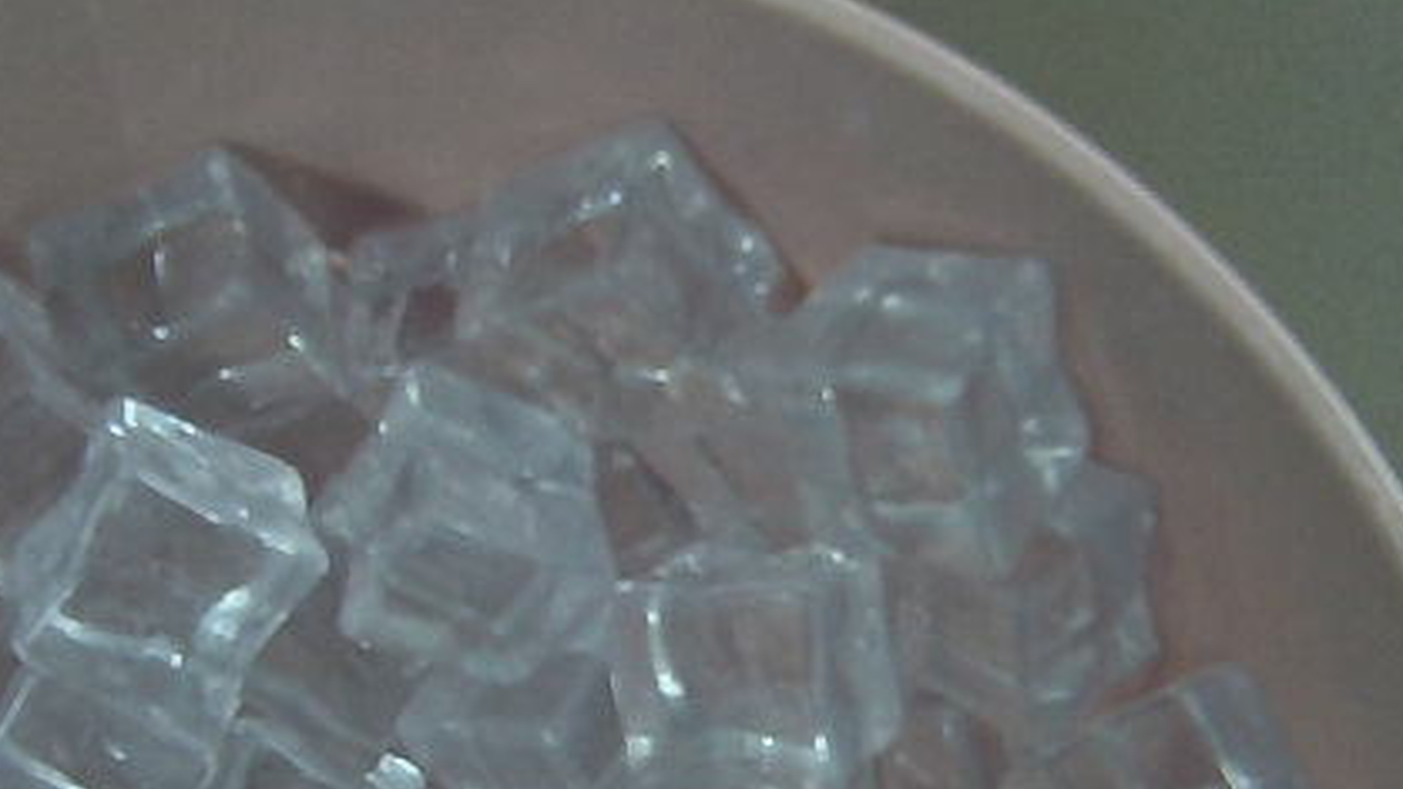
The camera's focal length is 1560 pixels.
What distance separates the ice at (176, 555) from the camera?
The distance between the lens and the ice at (176, 555) is 0.169 metres.
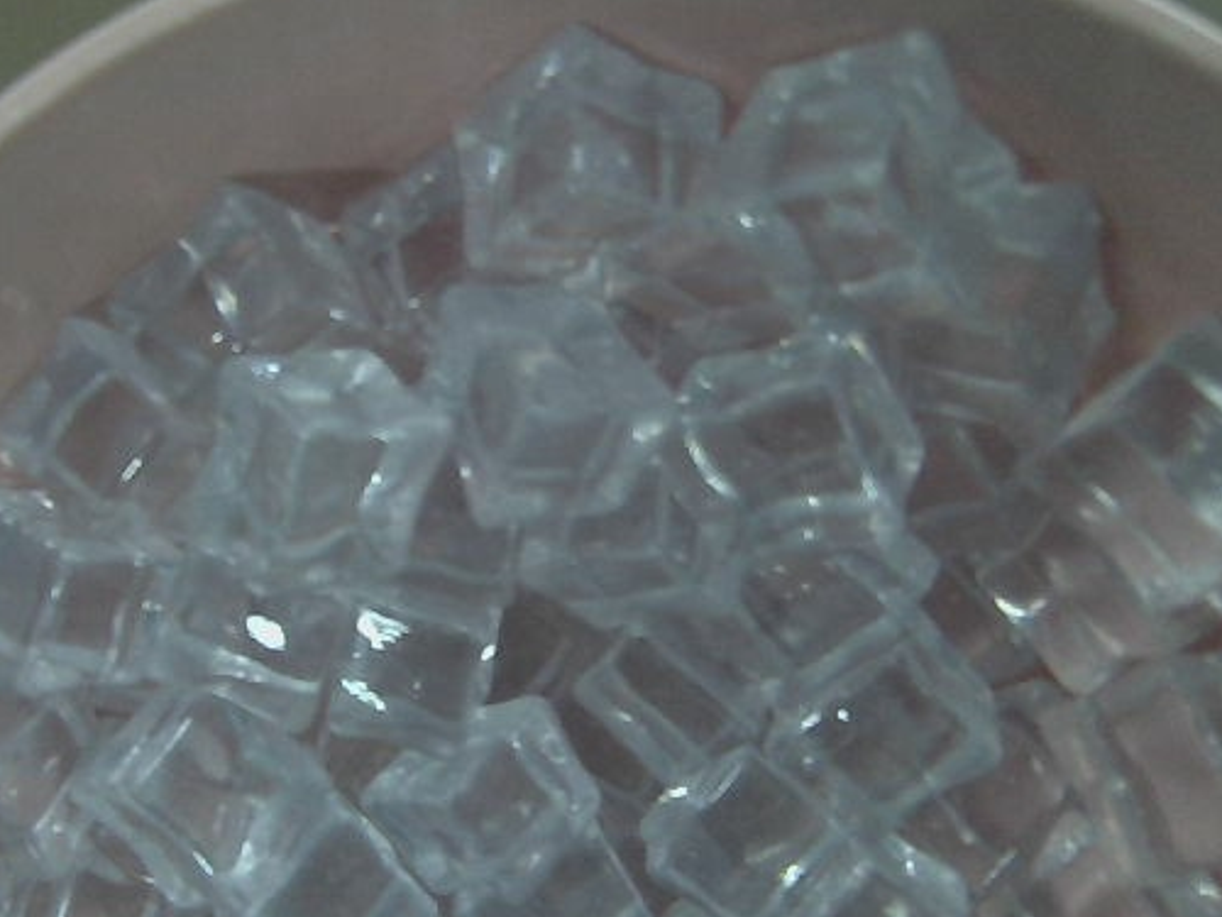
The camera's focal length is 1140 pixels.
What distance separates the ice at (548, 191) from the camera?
The distance between the lens and the ice at (548, 191) is 0.150 metres.
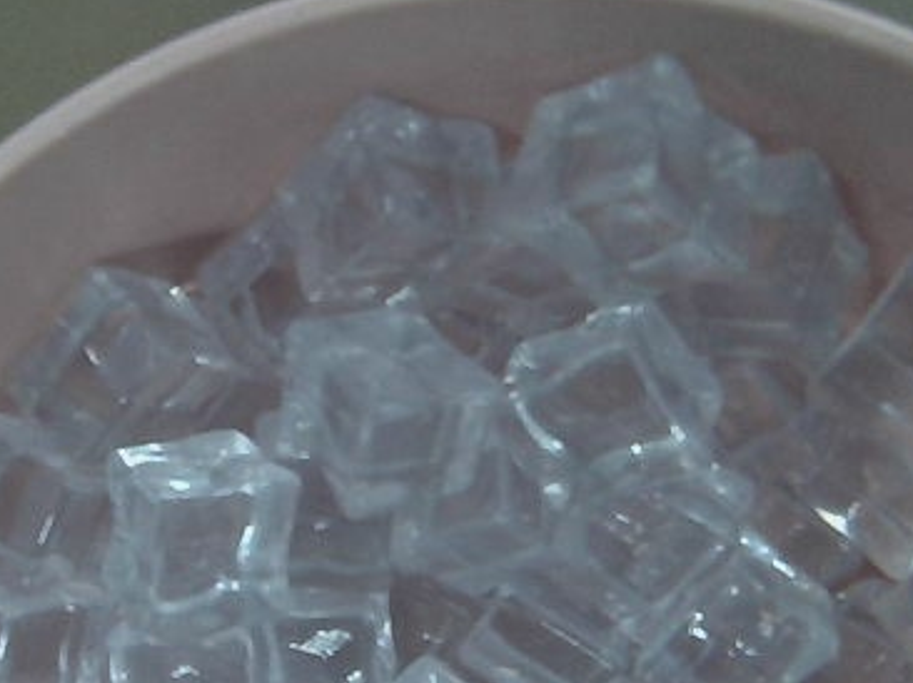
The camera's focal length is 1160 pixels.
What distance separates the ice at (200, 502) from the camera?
The distance between the lens and the ice at (200, 502) is 0.176 metres.
